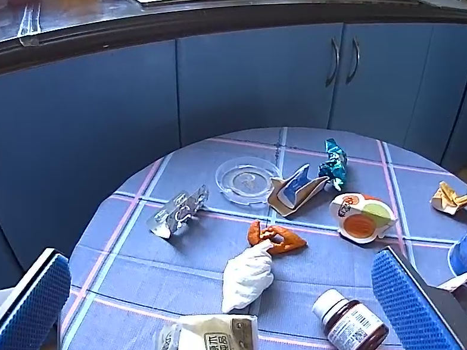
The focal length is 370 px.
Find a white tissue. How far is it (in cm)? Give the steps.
Pixel: (246, 277)
Edge pixels: (223, 275), (273, 277)
Size in pixels = √((273 − 223)² + (277 − 275)²) = 50 px
Physical size ≈ 4.8 cm
Depth = focal length × physical size ÷ size in pixels = 370 × 4.8 ÷ 50 = 35.5 cm
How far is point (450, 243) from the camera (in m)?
0.39
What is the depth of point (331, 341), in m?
0.28
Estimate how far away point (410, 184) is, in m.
0.49
